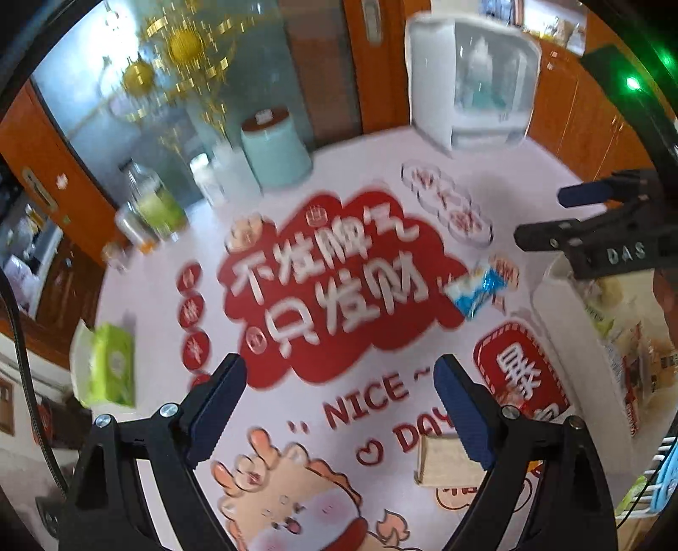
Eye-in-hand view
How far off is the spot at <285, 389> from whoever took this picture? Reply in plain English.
I'd say 276mm.
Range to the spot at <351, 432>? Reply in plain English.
Somewhere near 243mm.
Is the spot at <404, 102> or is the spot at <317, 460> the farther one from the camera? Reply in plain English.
The spot at <404, 102> is further away.
